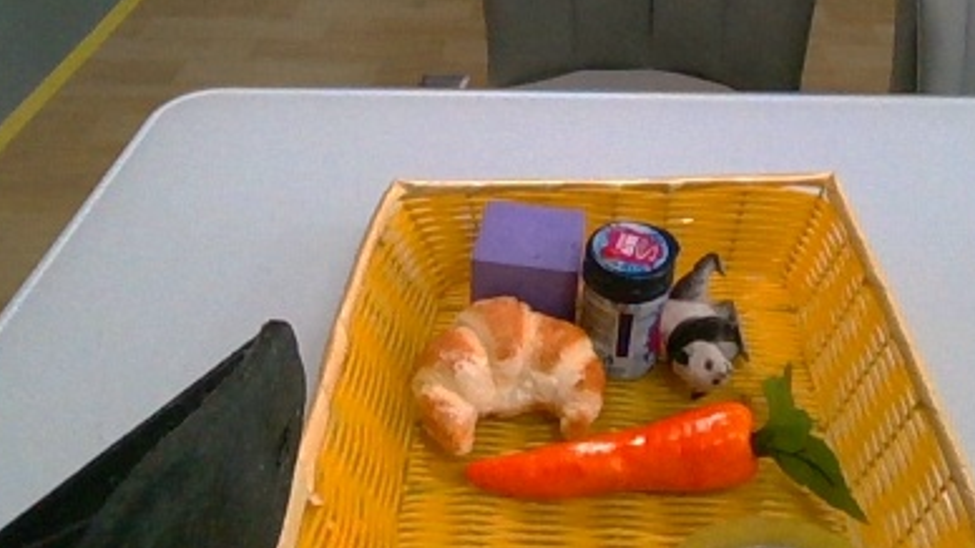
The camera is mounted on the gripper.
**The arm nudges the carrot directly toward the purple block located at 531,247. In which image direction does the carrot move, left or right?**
Left.

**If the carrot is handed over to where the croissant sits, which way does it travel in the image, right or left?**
Left.

